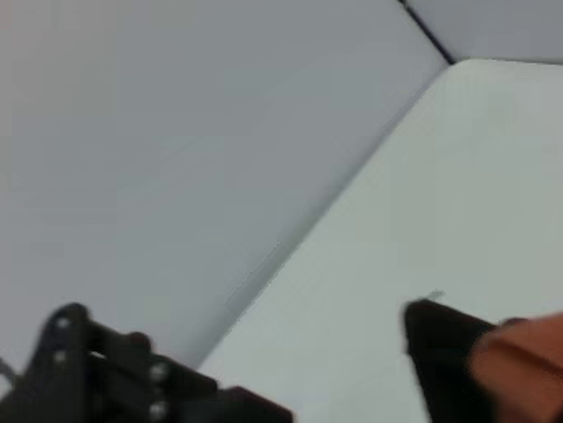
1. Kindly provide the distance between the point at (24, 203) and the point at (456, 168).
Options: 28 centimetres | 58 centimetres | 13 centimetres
28 centimetres
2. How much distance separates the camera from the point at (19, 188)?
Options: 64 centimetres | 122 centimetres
64 centimetres
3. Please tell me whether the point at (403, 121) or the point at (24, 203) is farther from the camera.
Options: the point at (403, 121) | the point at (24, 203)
the point at (403, 121)
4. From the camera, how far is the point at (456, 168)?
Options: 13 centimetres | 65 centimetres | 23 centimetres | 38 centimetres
65 centimetres
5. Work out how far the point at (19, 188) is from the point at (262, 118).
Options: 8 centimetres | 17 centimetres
17 centimetres
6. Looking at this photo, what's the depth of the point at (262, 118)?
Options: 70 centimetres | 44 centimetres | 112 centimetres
70 centimetres
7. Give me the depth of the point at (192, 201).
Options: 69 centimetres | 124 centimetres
69 centimetres
